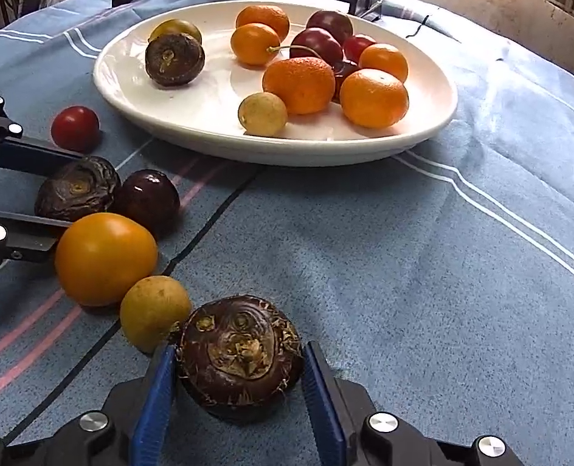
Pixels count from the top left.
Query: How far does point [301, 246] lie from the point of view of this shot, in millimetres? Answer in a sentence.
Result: I'd estimate 166 millimeters.
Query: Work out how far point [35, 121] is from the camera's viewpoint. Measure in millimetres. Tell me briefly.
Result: Depth: 218 millimeters.
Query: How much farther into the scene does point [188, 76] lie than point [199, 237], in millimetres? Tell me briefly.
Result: Around 68 millimeters, I think.
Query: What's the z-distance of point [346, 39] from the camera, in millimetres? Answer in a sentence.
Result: Point [346, 39] sits about 292 millimeters away.
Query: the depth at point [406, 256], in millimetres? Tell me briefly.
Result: Depth: 172 millimeters.
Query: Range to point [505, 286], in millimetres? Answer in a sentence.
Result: Its depth is about 168 millimeters.
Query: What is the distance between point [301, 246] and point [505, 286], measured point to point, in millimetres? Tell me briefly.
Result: Around 108 millimeters, point to point.
